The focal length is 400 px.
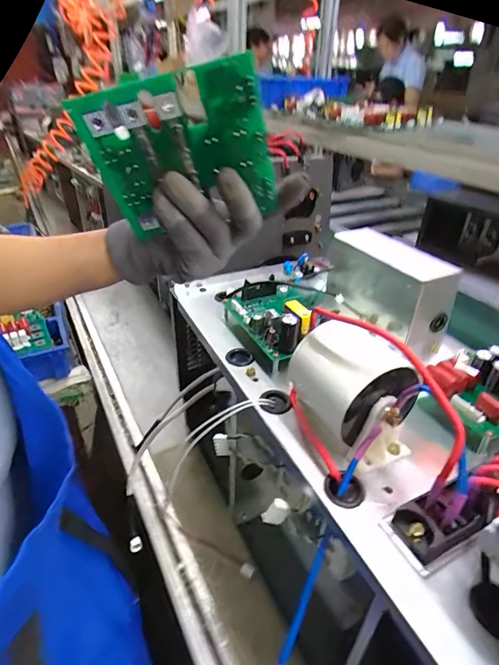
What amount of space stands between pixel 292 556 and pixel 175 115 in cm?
47.9

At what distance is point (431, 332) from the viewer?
46.6 centimetres

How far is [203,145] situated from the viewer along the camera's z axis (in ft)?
0.91

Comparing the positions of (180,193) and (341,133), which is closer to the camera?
(180,193)

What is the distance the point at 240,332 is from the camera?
43.6cm

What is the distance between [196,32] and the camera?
1786 millimetres

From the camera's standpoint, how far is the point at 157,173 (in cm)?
28.9

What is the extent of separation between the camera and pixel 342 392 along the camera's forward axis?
11.17 inches

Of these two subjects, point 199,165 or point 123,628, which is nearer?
point 199,165

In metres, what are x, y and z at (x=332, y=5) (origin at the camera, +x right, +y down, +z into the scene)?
(0.283, -1.118, 1.364)

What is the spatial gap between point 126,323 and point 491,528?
32.70 inches

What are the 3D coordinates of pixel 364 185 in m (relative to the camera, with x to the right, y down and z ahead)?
(0.597, -0.763, 2.075)

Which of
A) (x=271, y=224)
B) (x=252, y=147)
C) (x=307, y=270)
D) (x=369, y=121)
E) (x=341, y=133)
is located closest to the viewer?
(x=252, y=147)

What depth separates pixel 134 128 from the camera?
260 mm

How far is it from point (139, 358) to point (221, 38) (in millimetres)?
1525

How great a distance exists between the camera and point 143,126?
0.26 metres

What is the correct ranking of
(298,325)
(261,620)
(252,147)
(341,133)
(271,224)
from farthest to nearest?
(341,133)
(271,224)
(261,620)
(298,325)
(252,147)

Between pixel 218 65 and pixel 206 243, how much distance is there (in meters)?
0.12

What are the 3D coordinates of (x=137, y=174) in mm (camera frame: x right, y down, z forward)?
(-80, -114, 286)

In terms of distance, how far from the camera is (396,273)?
44.1 cm

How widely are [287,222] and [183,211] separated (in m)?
0.42

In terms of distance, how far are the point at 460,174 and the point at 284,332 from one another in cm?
63.5

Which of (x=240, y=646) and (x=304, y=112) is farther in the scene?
(x=304, y=112)
